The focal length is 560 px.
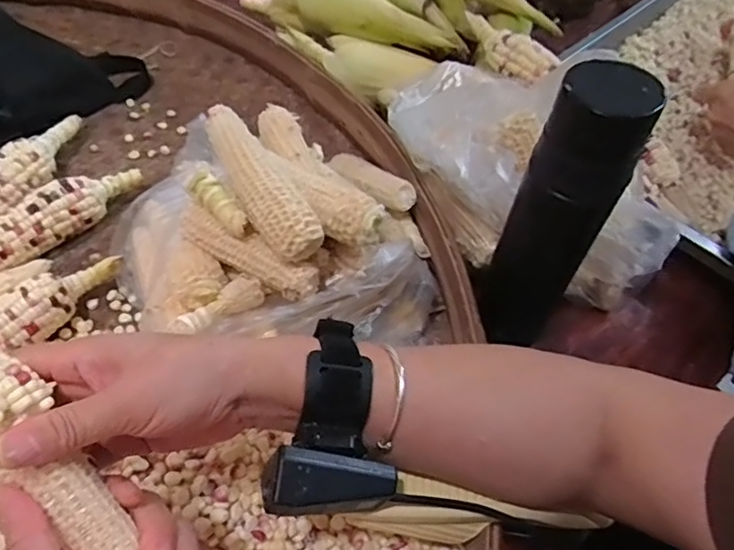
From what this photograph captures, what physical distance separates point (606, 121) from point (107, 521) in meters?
0.339

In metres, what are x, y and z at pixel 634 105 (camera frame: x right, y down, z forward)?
(0.151, -0.095, 0.331)

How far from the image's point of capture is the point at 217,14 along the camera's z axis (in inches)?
26.20

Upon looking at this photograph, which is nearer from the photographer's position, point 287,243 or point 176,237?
point 287,243

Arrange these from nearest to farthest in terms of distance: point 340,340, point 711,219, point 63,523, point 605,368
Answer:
point 63,523 → point 340,340 → point 605,368 → point 711,219

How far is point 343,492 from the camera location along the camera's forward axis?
284mm

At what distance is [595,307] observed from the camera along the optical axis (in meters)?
0.535

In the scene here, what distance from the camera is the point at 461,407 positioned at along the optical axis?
1.011 feet

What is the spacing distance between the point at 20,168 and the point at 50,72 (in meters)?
0.175

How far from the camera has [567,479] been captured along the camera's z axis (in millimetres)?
326

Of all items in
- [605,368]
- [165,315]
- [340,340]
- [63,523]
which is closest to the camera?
[63,523]

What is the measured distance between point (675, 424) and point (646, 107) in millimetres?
177

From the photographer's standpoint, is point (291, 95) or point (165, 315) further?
point (291, 95)

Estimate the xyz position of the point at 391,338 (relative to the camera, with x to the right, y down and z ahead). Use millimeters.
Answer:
(20, 55, 472)

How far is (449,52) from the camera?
0.703m

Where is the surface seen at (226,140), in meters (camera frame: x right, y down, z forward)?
(-0.103, -0.097, 0.412)

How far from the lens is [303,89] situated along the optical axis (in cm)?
63.5

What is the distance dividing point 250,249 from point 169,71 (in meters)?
0.429

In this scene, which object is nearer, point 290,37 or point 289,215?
point 289,215

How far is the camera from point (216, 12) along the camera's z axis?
0.664 m

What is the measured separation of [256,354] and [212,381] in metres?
0.027

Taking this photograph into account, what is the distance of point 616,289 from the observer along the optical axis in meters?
0.520

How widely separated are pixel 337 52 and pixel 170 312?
40.8 centimetres
